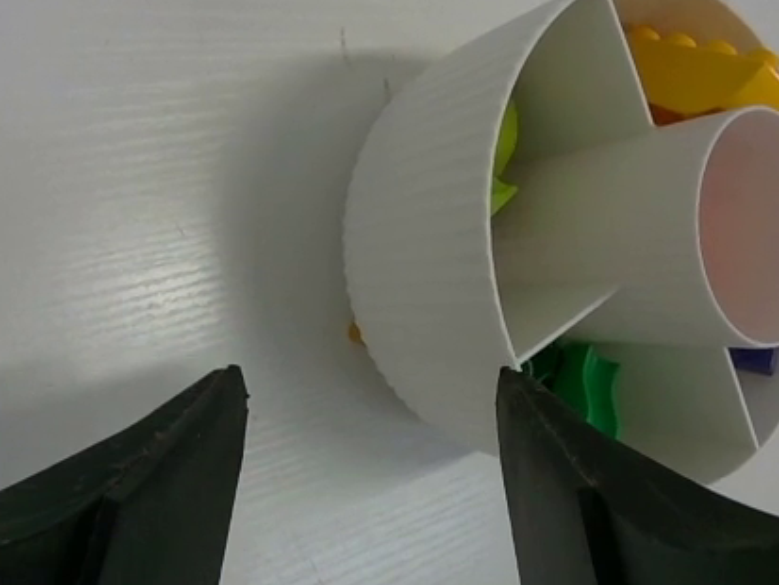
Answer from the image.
Of the round white divided dish at column 647, row 291 and the yellow lego at column 689, row 80, the one the claw is nearest to is the round white divided dish.
